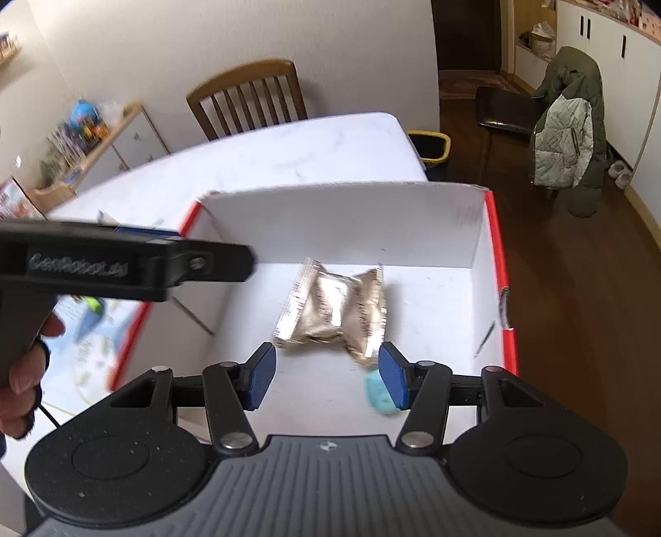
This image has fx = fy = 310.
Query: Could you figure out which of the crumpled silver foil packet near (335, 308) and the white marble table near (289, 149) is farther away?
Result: The white marble table.
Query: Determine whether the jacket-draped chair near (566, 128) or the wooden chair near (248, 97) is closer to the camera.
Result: The jacket-draped chair.
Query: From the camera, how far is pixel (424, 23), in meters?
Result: 0.835 meters.
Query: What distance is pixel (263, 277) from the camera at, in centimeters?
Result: 35.4 centimeters.
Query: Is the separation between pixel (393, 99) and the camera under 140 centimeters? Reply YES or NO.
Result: YES.
